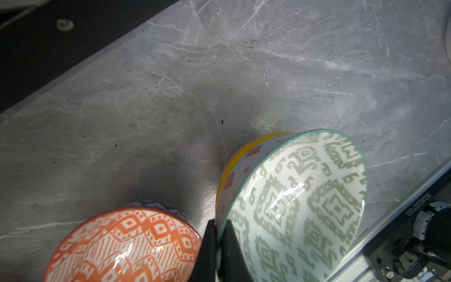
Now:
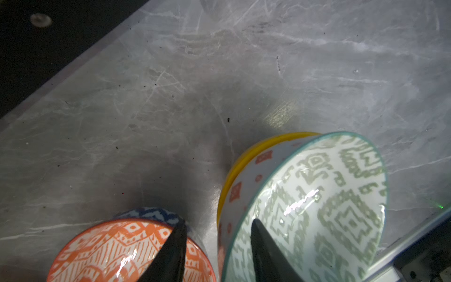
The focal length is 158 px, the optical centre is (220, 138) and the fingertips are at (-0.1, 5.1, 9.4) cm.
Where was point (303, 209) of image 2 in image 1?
[294, 196]
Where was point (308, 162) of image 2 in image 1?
[298, 154]
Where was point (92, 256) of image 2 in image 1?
[89, 251]
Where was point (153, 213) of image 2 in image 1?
[154, 204]
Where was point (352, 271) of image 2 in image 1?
[334, 250]
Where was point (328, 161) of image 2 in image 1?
[315, 154]
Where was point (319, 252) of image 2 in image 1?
[307, 234]
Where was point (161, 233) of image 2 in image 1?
[157, 229]
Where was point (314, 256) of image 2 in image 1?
[303, 237]
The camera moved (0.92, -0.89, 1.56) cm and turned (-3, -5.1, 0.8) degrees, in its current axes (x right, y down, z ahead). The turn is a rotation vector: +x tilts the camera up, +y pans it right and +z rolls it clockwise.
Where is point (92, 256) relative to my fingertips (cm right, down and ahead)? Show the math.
Match in image 1: (89, 251)
Lens distortion: small
With the camera's turn undone = (89, 251) rotated by (3, 5.1, -0.8) degrees = (116, 234)
Parallax in x = 116 − 92 = 24 px
Pixels from centre = 116 − 220 = -104 px
Depth = (focal length × move right − pixels from centre × move ahead) ÷ parallax = (158 × 0.92 − (-104) × 1.56) ÷ 24 = (145.36 − (-162.24)) ÷ 24 = 307.6 ÷ 24 = 12.8 cm
Right of the camera ≈ -10.3 cm
Down from the camera ≈ 9.0 cm
Offset = (right, down, depth) − fingertips = (-10.3, 9.0, 12.8) − (-0.1, 5.1, 9.4) = (-10.2, 3.9, 3.4) cm
Would closing now pinch that exact spot? no
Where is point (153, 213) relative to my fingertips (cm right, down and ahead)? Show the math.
Match in image 1: (154, 204)
Lens distortion: small
With the camera's turn undone = (154, 204) rotated by (3, 5.1, -0.8) degrees = (172, 193)
Parallax in y = 193 − 213 = -20 px
Pixels from centre = 193 − 138 = 55 px
Depth = (focal length × move down − pixels from centre × move ahead) ÷ parallax = (158 × (-0.89) − 55 × 1.56) ÷ (-20) = (-140.62 − 85.8) ÷ (-20) = -226.42 ÷ (-20) = 11.3 cm
Right of the camera ≈ -4.7 cm
Down from the camera ≈ 5.1 cm
Offset = (right, down, depth) − fingertips = (-4.7, 5.1, 11.3) − (-0.1, 5.1, 9.4) = (-4.6, 0.0, 1.9) cm
Would closing now pinch that exact spot? no
